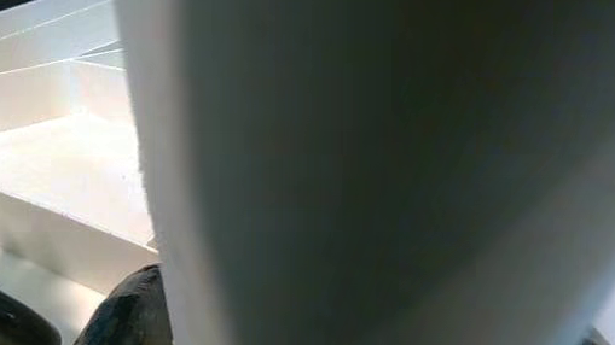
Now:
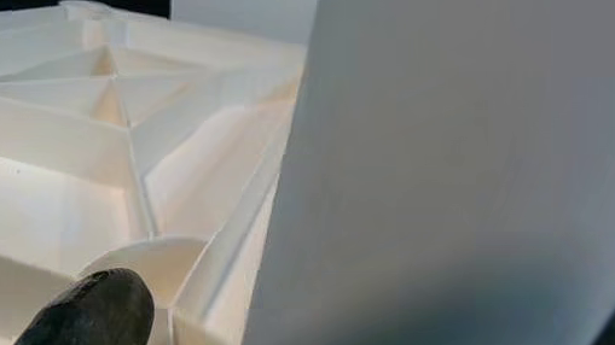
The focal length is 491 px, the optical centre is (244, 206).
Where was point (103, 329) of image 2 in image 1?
on the gripper
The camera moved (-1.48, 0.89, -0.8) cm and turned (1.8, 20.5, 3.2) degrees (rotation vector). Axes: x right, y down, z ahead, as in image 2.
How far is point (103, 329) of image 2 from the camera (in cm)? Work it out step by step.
Match in image 1: it moves with the camera, so can't triangulate
Depth ≈ 7.3 cm
